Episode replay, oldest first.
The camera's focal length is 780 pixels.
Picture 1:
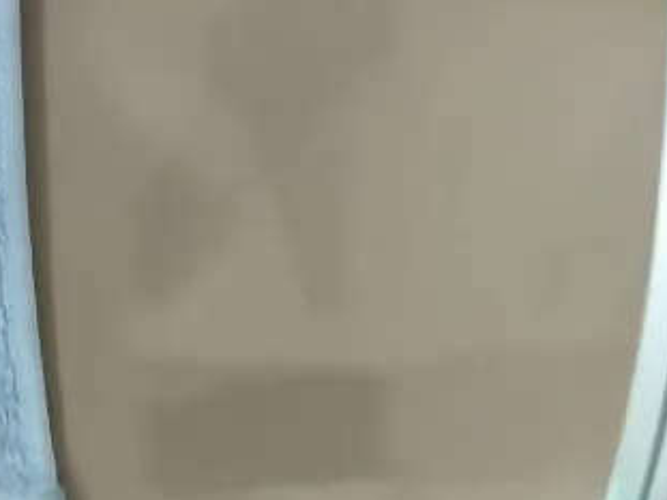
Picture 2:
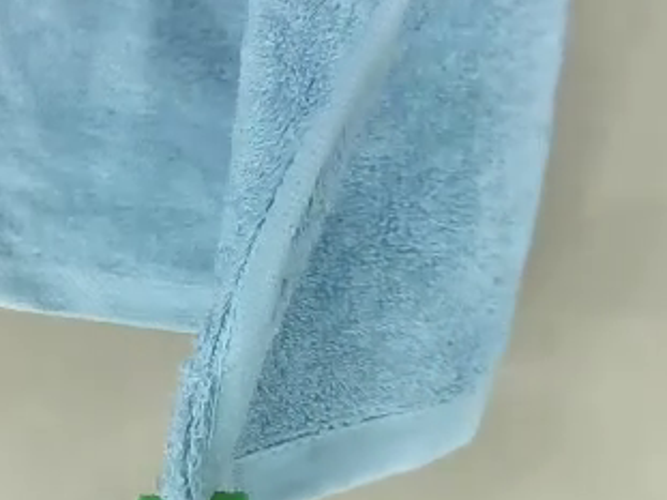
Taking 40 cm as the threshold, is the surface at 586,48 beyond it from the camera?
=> nope
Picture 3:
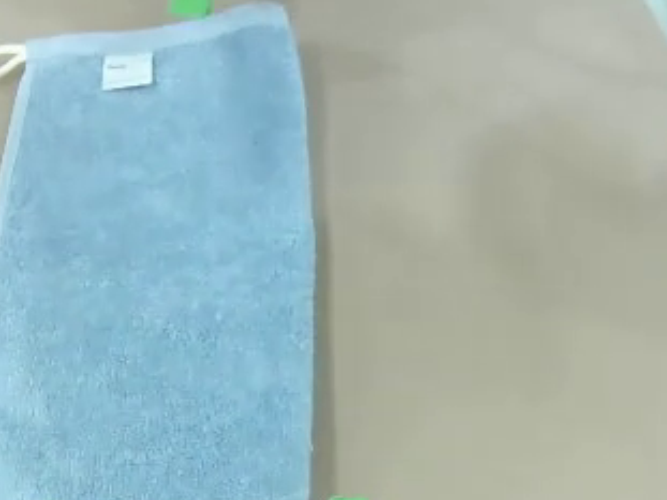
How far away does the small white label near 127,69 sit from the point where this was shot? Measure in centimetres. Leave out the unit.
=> 48.0
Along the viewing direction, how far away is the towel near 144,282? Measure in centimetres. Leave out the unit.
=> 38.7
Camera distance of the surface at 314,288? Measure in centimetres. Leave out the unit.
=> 40.0
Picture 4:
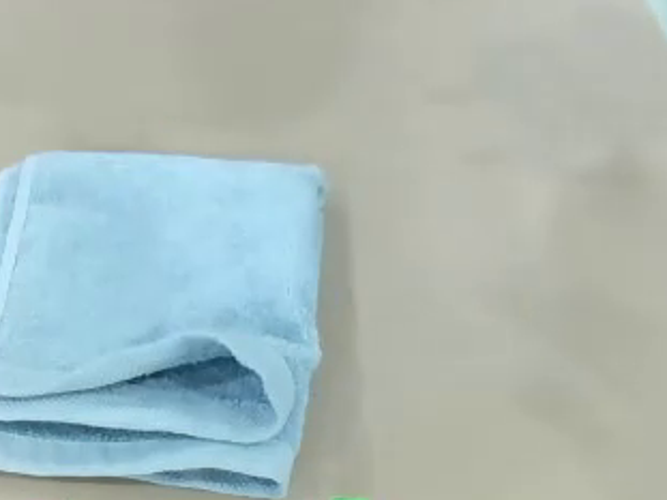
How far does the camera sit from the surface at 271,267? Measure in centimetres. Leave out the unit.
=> 40.0
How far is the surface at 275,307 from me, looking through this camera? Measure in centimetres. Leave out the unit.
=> 38.3
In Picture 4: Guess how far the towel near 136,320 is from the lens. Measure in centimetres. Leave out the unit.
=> 37.0
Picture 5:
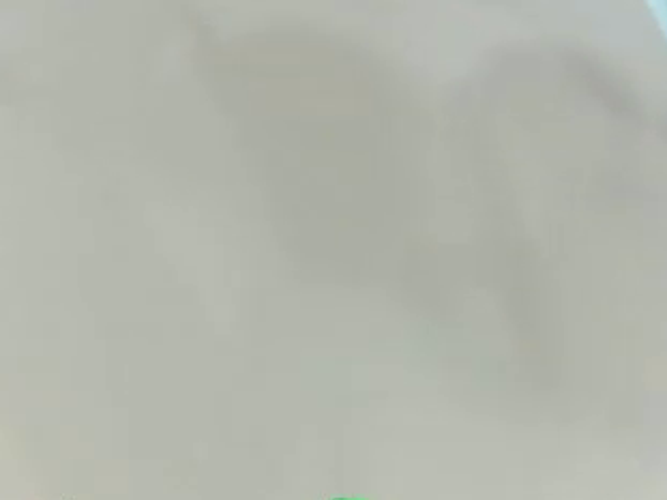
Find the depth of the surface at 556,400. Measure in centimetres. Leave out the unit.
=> 38.1
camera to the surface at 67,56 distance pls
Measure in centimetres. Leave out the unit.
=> 48.8
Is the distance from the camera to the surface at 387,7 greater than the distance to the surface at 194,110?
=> yep
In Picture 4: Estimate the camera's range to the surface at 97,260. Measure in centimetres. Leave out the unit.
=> 38.8
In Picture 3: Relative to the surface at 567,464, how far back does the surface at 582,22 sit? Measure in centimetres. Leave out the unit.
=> 22.6
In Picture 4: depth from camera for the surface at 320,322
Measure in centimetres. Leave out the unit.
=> 38.8
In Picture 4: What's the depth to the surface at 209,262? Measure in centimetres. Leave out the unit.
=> 39.7
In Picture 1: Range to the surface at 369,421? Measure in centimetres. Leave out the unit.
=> 18.1
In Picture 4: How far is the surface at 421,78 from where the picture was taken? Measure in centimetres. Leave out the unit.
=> 51.2
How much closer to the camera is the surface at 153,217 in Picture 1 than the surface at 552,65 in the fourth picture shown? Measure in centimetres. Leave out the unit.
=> 38.2
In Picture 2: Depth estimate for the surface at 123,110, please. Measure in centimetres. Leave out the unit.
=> 22.3
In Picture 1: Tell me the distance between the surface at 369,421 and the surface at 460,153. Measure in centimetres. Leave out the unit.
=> 6.5
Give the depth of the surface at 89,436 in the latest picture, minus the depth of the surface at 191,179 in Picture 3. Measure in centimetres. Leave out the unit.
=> -9.7
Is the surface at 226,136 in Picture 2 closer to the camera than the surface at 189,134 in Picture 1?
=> nope
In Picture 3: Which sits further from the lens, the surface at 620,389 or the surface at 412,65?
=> surface at 412,65
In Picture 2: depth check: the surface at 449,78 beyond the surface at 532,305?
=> nope
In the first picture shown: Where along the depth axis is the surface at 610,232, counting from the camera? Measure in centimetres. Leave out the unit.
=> 17.8
